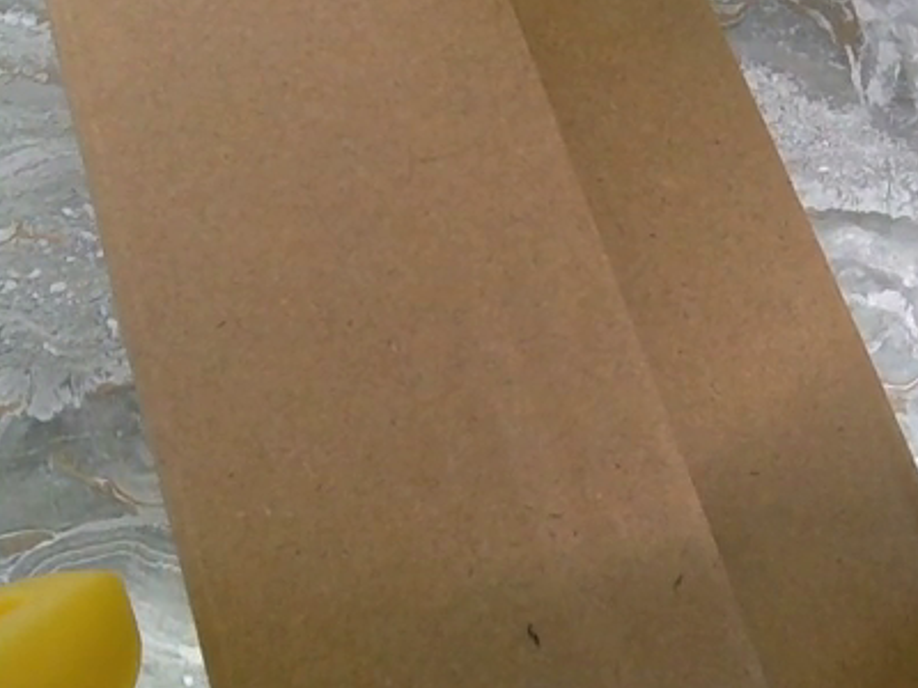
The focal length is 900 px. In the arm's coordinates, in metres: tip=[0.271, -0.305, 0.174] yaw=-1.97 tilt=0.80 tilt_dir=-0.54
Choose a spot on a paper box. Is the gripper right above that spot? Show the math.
Paper box: at (492, 331)
Where the gripper would land: (581, 624)
Gap right in the picture ≈ -0.010 m
Gap up in the picture ≈ 0.029 m
Picture right, in the arm's axes = (cos(yaw), sin(yaw)) = (cos(-1.97), sin(-1.97)) = (-0.389, -0.921)
Picture up, in the arm's axes = (-sin(yaw), cos(yaw)) = (0.921, -0.389)
Move = gap right × picture right + gap up × picture up = -0.010 × (-0.389, -0.921) + 0.029 × (0.921, -0.389) = (0.031, -0.002) m
Goal = tip + move = (0.271, -0.305) + (0.031, -0.002) = (0.302, -0.307) m
Length of the move = √(0.031² + (-0.002)²) = 0.031 m
Lined up (within 0.02 m)? 0.031 ≥ 0.02, so no
